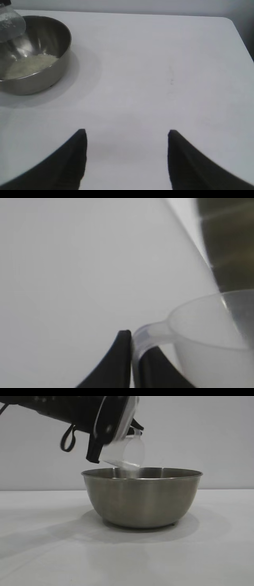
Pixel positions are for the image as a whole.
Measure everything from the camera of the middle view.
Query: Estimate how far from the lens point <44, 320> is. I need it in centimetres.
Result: 40.4 centimetres
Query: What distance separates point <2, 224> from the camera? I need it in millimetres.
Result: 419 millimetres
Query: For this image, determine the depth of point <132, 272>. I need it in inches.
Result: 16.3 inches
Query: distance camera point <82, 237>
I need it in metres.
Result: 0.418 metres
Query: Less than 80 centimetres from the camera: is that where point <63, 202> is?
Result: yes
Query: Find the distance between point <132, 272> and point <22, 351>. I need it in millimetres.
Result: 214 millimetres
